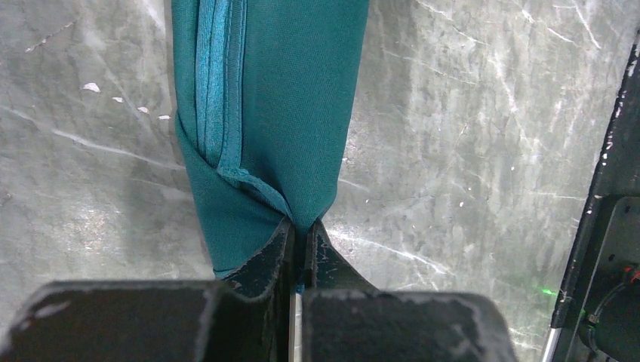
[request] Under 90 mm from the camera, the spot at (445, 214)?
[reply] no
[request] From the camera's viewpoint, is the spot at (347, 183) closer in than the spot at (101, 190)?
[reply] no
[request] Let me know whether the spot at (95, 38) is farther from the camera than 300 mm.
[reply] no
[request] distance camera the spot at (260, 110)
Report lengths in mm.
[reply] 135 mm
[request] Compute the depth of the spot at (261, 205) in camera coordinates. Report lengths in mm.
[reply] 143 mm
[request] Estimate the distance from the camera to the spot at (250, 139). Report lengths in mm.
[reply] 139 mm
